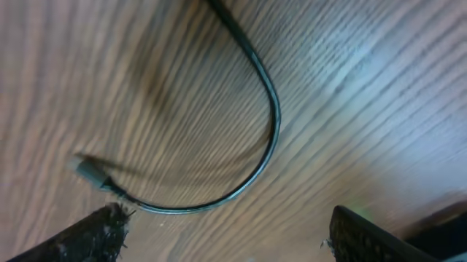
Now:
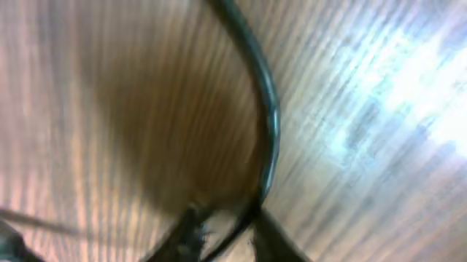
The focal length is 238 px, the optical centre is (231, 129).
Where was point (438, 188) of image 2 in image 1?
[316, 165]
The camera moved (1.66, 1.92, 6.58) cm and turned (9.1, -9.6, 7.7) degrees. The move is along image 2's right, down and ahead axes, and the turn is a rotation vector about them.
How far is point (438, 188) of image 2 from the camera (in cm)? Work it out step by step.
Same point in image 1: (316, 165)
Lens distortion: small
Without the rotation = (316, 165) rotated by (-9.1, 9.6, -7.7) degrees = (376, 193)
Disparity in x = 376 - 438 = -62 px
Pixels from centre = 376 - 231 = 145 px
Depth = (focal length * move right - pixels from centre * move ahead) / disparity = (238 * 1.66 - 145 * 6.58) / (-62) = (395.08 - 954.1) / (-62) = -559.02 / (-62) = 9.0 cm
